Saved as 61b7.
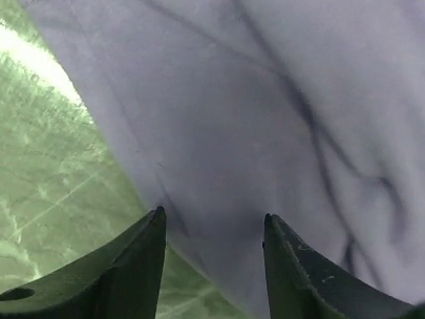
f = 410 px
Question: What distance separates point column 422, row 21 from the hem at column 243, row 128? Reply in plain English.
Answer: Looks like 7.2 cm.

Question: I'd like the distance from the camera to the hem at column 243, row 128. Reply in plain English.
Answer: I'd estimate 14.7 cm.

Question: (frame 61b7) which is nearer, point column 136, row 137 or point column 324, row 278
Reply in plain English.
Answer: Point column 324, row 278, it seems.

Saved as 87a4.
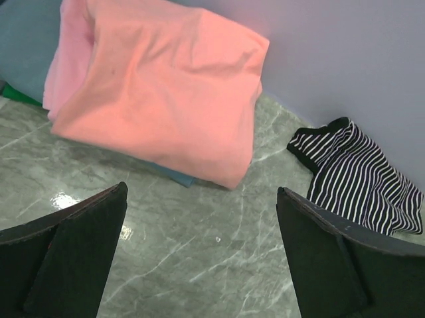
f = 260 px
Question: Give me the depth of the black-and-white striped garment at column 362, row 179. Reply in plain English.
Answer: Somewhere near 45.8 cm.

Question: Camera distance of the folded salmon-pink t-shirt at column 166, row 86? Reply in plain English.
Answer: The camera is 30.2 cm from the folded salmon-pink t-shirt at column 166, row 86.

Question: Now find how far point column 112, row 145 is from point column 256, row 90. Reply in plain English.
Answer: Approximately 22.5 cm.

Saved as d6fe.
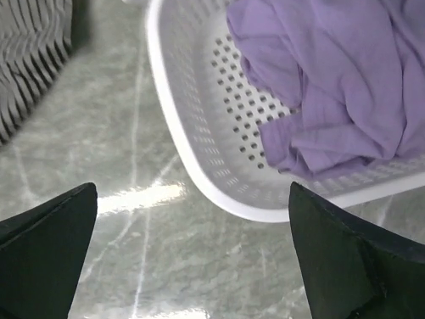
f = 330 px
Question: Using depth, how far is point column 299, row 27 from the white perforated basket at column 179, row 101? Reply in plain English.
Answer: Approximately 12.5 cm.

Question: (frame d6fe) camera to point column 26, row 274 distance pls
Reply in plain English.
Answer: Point column 26, row 274 sits about 9.1 cm away.

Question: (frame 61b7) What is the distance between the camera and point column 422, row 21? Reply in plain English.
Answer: The depth is 13.8 cm.

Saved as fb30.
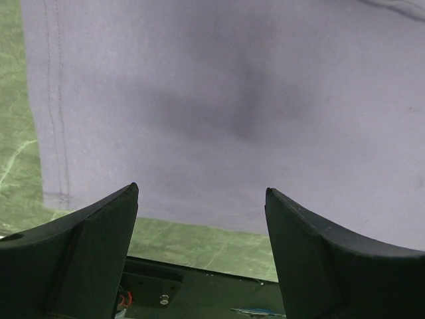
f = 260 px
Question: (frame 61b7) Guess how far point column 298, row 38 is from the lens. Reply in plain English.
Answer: Point column 298, row 38 sits about 13.8 cm away.

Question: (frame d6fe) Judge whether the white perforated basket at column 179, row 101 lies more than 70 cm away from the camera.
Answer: nope

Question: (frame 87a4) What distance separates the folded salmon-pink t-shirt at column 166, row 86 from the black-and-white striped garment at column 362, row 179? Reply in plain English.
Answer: I'd say 37.6 cm.

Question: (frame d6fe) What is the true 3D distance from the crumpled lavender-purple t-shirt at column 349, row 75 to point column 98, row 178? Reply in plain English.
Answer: The distance is about 27.0 cm.

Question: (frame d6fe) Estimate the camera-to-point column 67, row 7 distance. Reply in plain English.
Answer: Roughly 36.0 cm.

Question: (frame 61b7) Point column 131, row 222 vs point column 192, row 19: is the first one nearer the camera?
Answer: nope

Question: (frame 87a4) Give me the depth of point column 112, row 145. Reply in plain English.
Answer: It's roughly 28.2 cm from the lens.

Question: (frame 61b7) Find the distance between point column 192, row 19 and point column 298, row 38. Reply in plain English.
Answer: My estimate is 3.6 cm.

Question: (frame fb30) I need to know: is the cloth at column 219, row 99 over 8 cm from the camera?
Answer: yep

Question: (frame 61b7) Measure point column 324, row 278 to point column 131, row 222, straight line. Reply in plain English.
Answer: Around 8.9 cm.

